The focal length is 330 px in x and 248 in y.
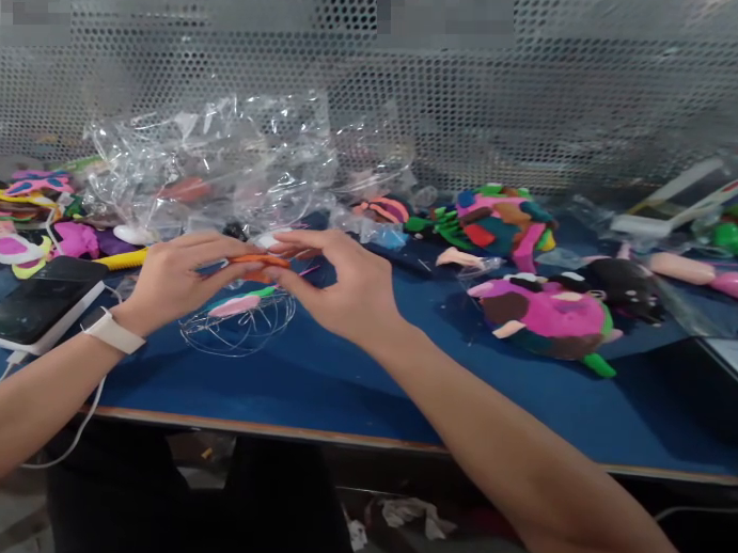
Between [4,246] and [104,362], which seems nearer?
[104,362]

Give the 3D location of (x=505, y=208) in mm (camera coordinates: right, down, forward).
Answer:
(159, -114, 610)

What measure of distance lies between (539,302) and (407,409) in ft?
0.747

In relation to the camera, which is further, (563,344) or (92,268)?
(563,344)

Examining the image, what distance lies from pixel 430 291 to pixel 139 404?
0.413 meters

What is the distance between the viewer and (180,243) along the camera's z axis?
248mm

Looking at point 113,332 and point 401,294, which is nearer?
point 113,332

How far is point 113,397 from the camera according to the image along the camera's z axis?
0.243 metres

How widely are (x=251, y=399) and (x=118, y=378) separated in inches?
5.60

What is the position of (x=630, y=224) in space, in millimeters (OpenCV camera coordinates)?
(353, -90, 769)

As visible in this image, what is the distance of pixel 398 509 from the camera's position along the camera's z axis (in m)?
0.978

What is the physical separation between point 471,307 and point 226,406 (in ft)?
1.184

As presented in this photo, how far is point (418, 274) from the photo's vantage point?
21.30 inches

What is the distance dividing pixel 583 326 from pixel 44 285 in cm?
60.2

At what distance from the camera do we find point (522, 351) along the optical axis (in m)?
0.489

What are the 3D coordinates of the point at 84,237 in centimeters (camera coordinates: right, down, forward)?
(-38.0, -9.2, 38.2)

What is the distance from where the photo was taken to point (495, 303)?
521 mm

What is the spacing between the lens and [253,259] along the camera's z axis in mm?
284

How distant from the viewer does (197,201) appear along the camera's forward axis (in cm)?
52.5

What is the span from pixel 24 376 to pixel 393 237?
52.0 centimetres

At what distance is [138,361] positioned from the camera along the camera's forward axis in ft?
0.930
